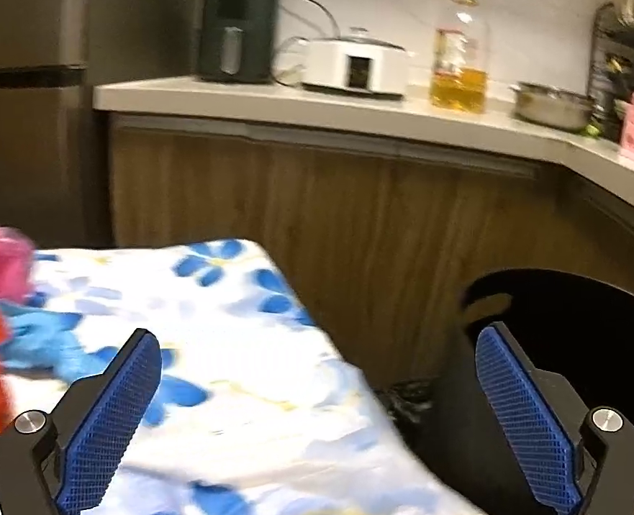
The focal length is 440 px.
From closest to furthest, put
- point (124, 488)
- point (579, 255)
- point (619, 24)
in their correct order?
point (124, 488) < point (579, 255) < point (619, 24)

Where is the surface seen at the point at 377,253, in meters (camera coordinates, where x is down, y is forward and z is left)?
(-0.008, 0.904, -0.125)

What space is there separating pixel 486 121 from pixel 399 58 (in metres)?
0.301

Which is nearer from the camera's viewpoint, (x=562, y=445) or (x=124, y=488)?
(x=562, y=445)

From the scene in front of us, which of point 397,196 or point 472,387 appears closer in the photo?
point 472,387

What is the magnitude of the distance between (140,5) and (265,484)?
1.062 meters

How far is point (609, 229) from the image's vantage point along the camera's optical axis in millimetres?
614

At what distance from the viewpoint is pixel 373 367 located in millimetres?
1037

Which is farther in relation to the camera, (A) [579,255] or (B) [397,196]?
(B) [397,196]

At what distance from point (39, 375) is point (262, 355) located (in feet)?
0.590

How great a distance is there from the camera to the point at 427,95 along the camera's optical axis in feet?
4.003

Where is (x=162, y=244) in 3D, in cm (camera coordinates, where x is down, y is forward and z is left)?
(-2.4, 95.2, 35.0)

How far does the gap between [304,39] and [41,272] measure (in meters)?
0.943

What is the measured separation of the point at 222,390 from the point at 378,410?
11.4 centimetres

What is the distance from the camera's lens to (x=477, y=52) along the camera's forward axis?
1.019m

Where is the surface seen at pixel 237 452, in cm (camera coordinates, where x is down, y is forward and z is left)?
(12.2, 25.2, 4.9)

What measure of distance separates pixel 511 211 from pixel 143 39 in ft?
3.136

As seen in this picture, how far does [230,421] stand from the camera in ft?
0.913

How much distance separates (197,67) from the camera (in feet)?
3.522

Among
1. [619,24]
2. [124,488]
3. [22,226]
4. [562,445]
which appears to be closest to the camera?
[562,445]

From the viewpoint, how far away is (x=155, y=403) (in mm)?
277

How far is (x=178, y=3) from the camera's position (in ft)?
3.524

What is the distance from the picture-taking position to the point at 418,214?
863mm
